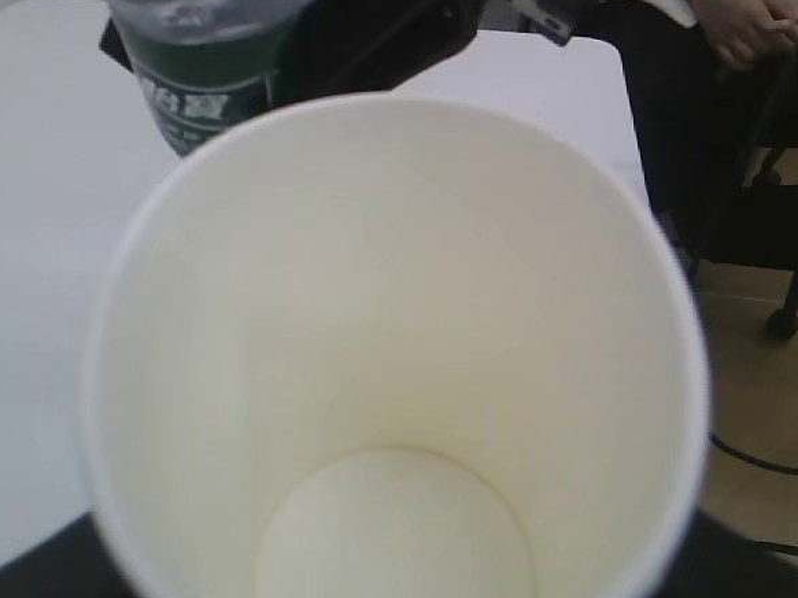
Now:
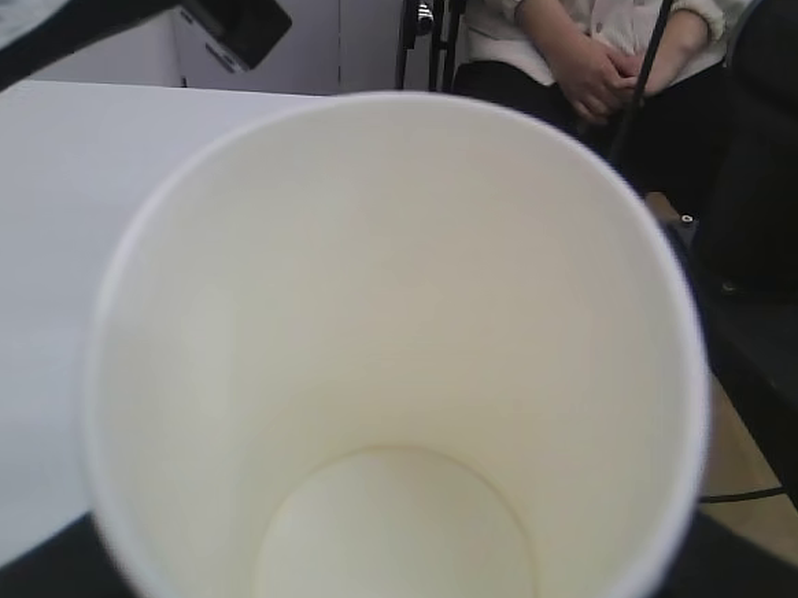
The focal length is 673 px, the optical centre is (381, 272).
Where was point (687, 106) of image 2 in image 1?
out of view
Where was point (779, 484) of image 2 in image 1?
out of view
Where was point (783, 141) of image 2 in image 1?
out of view
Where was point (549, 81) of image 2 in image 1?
[690, 22]
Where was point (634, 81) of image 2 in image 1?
[788, 24]
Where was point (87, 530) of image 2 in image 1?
on the gripper
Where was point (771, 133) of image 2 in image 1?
out of view
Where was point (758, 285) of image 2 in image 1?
out of view
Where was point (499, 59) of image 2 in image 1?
out of view
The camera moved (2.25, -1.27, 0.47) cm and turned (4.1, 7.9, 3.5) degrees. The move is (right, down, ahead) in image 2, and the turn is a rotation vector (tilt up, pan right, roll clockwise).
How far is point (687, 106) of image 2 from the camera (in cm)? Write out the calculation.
Same point in image 1: out of view, so can't triangulate
Depth by eye ≈ 109.2 cm
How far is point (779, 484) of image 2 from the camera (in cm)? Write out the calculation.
Same point in image 1: out of view, so can't triangulate
Depth by eye ≈ 34.2 cm
